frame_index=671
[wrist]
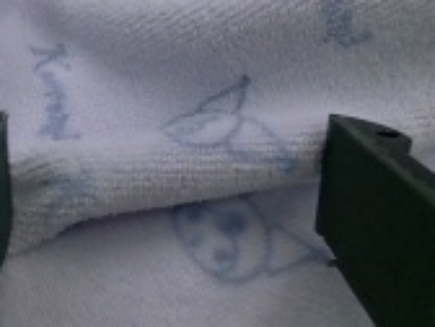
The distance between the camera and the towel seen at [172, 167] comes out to 11cm.
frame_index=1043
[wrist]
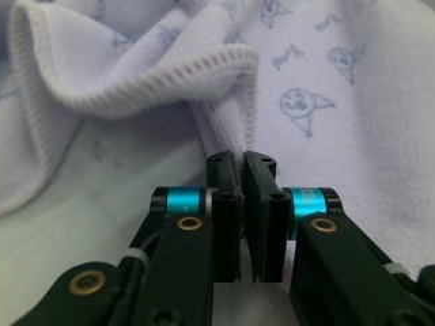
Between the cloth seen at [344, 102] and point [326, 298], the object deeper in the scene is the cloth seen at [344, 102].
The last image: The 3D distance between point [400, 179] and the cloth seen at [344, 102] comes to 5cm.
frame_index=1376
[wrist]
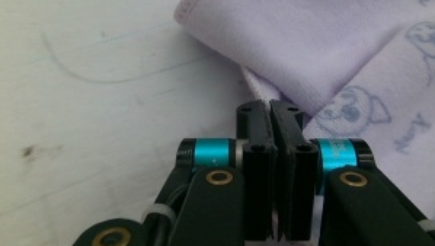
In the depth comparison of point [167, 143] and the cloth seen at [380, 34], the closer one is point [167, 143].
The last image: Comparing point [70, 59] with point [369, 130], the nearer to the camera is point [369, 130].
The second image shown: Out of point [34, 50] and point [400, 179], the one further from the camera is point [400, 179].
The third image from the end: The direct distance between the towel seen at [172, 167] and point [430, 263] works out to 5cm.
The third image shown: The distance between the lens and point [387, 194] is 7cm.
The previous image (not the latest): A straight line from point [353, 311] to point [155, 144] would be 8cm long.
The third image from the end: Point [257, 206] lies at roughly 13cm from the camera.
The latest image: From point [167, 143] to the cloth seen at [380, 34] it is 12cm.
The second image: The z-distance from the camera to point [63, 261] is 9cm.
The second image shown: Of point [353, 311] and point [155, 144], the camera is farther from point [155, 144].
